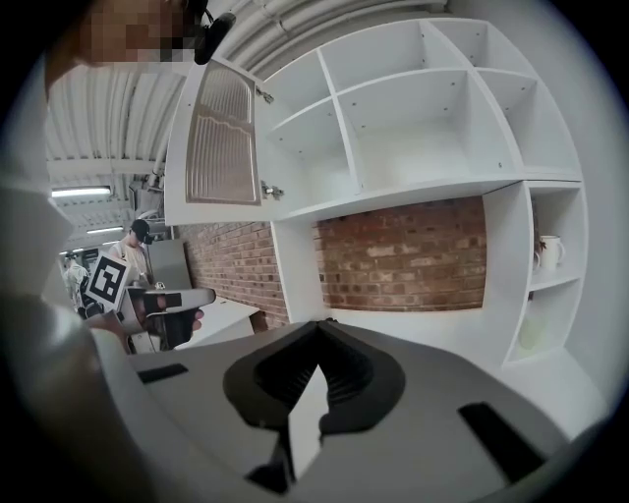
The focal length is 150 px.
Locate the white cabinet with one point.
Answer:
[413,108]

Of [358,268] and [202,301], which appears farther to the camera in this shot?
[358,268]

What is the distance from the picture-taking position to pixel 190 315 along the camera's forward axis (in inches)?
6.45

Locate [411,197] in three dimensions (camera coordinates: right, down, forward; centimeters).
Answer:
(26.1, -14.8, 36.6)

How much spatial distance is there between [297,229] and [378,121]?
519mm

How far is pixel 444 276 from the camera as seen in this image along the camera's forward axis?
19.94 inches

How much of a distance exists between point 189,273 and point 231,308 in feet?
4.409

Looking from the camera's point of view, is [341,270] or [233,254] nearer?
[341,270]

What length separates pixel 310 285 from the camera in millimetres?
625

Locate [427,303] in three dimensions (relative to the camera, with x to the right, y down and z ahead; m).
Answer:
(0.481, 0.233, 0.553)

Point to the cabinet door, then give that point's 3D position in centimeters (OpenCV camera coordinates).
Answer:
[223,133], at (-27.2, -33.7, 31.7)

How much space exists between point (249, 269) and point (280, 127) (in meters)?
0.952

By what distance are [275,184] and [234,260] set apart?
92.1 cm

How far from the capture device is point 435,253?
1.687ft

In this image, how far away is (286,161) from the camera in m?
0.543

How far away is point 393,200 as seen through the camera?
1.285 feet

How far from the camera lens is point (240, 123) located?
1.180ft

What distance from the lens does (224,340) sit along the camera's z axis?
764mm

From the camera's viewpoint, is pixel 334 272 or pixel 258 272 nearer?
pixel 334 272
